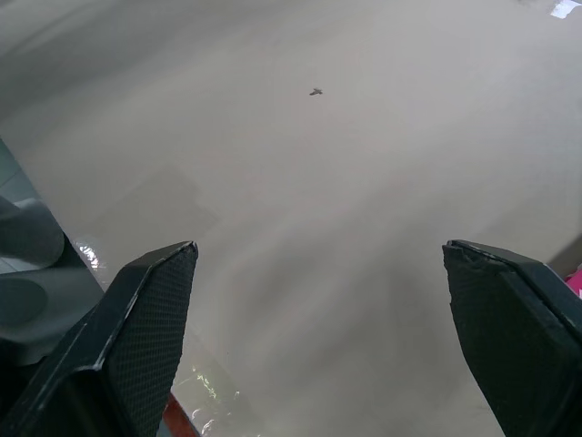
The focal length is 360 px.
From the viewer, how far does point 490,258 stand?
3.09 inches

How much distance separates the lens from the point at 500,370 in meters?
0.072

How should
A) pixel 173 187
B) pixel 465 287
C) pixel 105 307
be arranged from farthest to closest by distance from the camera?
1. pixel 173 187
2. pixel 465 287
3. pixel 105 307

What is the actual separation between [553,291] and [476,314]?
0.065 feet

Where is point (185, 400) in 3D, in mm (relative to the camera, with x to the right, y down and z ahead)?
(-40, 71, 140)

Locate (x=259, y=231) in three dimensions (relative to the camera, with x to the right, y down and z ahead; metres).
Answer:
(-0.013, 0.007, 0.177)

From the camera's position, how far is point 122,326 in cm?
6.1

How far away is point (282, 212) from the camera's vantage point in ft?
0.595

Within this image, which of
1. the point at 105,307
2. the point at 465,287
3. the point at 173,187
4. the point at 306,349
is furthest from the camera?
the point at 173,187

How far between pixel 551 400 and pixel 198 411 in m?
0.119

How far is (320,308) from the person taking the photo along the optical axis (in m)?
0.150

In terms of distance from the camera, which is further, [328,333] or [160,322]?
[328,333]

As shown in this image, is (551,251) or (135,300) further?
(551,251)

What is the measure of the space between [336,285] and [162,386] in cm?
9.4

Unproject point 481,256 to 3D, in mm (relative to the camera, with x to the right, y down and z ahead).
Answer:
(44, 9, 81)

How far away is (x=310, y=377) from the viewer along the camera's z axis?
0.445ft

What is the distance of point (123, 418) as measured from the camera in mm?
60

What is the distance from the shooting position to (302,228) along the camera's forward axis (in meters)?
0.174

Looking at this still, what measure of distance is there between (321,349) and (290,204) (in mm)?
73

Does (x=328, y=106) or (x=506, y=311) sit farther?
(x=328, y=106)

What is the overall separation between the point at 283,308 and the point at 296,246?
1.19 inches

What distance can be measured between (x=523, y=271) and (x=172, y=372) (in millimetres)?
75

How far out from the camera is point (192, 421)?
5.34 inches
